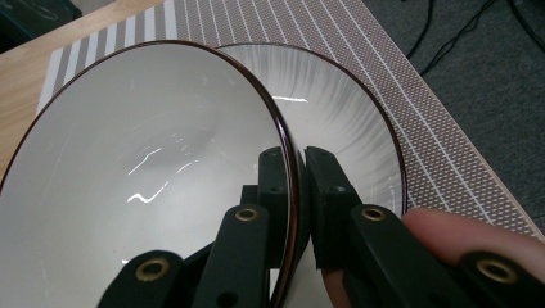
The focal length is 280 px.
Prompt: Please report how much more distance separates the camera from the point at [107, 152] than from the plate at [347, 121]. (Unit: cm) Number only.
Response: 3.1

Prompt: what is distance between the point at [189, 208] and the point at [261, 50]
(Unit: cm) Number only.
Response: 10.7

Prompt: Can you see a small bowl?
Response: yep

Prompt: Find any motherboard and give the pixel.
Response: motherboard not found

